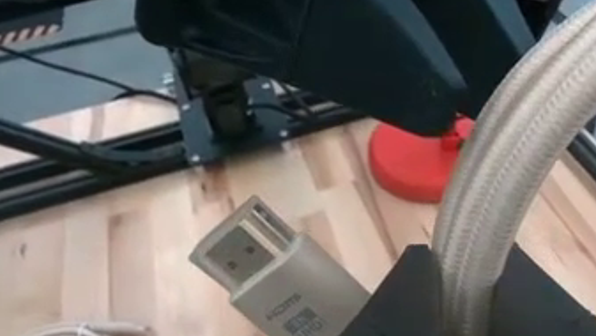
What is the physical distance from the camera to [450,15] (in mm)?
125

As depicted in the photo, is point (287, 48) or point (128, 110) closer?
point (287, 48)

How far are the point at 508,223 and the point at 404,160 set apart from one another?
22.17 inches

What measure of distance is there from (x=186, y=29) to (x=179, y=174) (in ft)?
1.964

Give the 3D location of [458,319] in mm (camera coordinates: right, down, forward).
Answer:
(25, 24, 87)

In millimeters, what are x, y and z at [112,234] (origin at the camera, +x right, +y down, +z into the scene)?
(-199, 73, 669)

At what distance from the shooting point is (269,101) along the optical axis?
28.91 inches

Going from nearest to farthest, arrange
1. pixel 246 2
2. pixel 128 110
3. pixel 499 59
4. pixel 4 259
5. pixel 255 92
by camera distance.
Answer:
pixel 499 59
pixel 246 2
pixel 4 259
pixel 255 92
pixel 128 110

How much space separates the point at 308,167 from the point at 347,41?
0.592 m

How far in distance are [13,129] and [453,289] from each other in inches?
25.49

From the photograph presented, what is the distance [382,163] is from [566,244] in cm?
21.7

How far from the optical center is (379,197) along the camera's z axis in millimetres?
640

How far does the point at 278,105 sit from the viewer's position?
736 mm

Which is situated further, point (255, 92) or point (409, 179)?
point (255, 92)

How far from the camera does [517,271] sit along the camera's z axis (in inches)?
3.38

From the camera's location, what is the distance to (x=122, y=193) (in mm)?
714

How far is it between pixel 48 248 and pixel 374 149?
0.370 meters

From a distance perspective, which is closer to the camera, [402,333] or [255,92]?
[402,333]

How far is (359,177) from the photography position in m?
0.666

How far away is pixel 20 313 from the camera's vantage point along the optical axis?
611 mm

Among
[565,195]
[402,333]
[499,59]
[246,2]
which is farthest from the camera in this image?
[565,195]

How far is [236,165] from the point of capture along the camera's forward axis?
718mm

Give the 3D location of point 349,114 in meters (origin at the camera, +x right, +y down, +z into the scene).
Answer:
(0.068, -0.069, 0.736)
